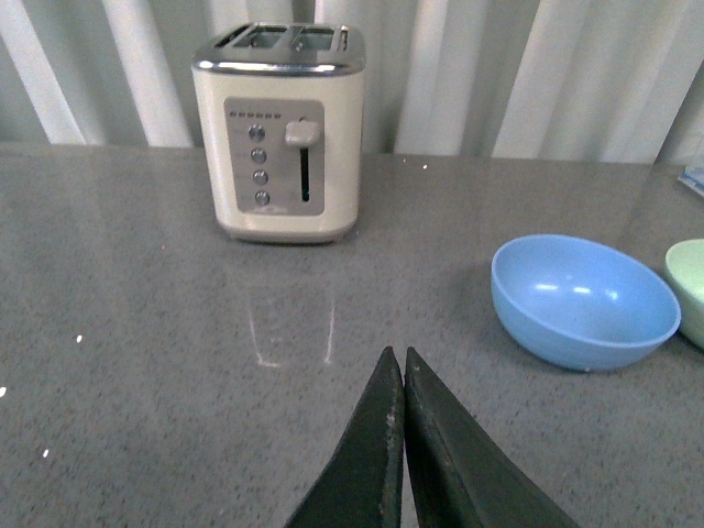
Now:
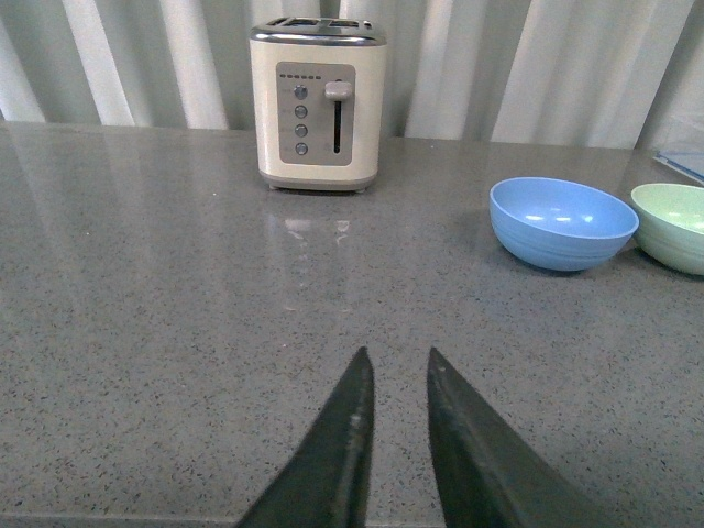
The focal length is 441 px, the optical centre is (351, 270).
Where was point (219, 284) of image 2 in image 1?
[149, 400]
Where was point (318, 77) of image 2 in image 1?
[277, 115]
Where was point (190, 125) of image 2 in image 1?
[151, 143]
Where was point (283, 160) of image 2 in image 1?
[241, 210]
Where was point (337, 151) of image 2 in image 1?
[305, 199]
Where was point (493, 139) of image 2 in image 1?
[495, 154]
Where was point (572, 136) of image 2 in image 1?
[585, 149]
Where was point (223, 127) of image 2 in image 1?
[187, 144]
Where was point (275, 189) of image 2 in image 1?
[236, 240]
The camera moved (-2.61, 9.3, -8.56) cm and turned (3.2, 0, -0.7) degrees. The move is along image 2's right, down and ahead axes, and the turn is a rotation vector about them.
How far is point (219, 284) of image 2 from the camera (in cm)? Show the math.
Same point in image 1: (149, 400)
Lens distortion: small
Without the rotation = (149, 400) rotated by (-3.2, 0, 0.7) degrees = (144, 425)
Disparity in y = 425 - 284 = 141 px
Pixels from centre = 425 - 270 = 155 px
Depth = (focal length * move down - pixels from centre * move ahead) / disparity = (441 * 9.3 - 155 * (-8.56)) / 141 = (4101.3 - (-1326.8)) / 141 = 5428.1 / 141 = 38.5 cm
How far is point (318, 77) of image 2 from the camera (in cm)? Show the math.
Same point in image 1: (277, 115)
Lens distortion: small
Without the rotation = (277, 115) rotated by (-3.2, 0, 0.7) degrees = (280, 141)
Disparity in y = 141 - 77 = 64 px
Pixels from centre = 141 - 270 = -129 px
Depth = (focal length * move down - pixels from centre * move ahead) / disparity = (441 * 9.3 - (-129) * (-8.56)) / 64 = (4101.3 - 1104.24) / 64 = 2997.06 / 64 = 46.8 cm
